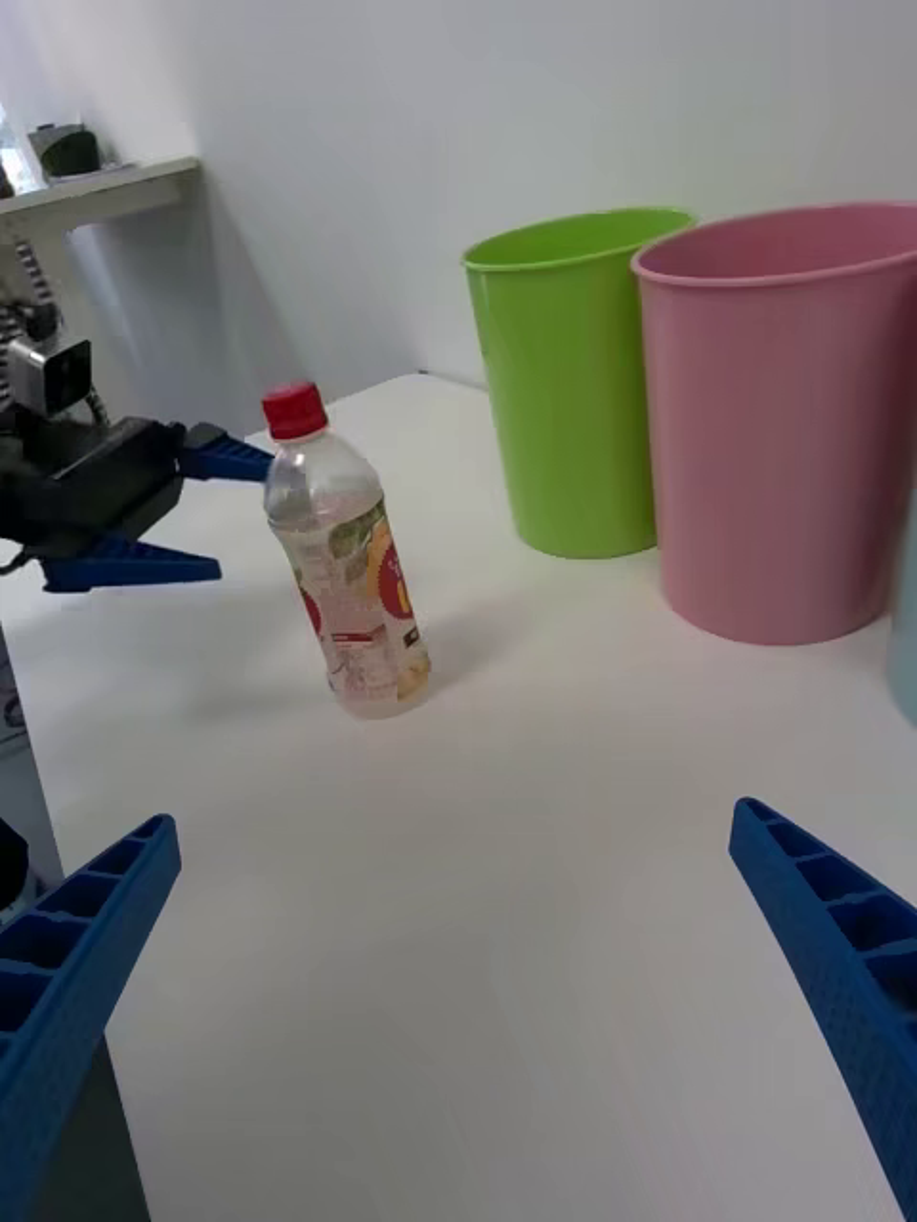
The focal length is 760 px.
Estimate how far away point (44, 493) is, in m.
0.401
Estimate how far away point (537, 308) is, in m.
0.477
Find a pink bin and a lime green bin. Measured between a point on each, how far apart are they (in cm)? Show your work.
Pink bin: at (782, 388), depth ≈ 36.8 cm
Lime green bin: at (558, 329), depth ≈ 48.1 cm
Gap across the image ≈ 11.8 cm
Depth gap = 48.1 − 36.8 = 11.3 cm
Total distance = √(gap across the image² + depth gap²) = √(11.8² + 11.3²) = 16.3 cm
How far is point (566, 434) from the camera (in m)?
0.531
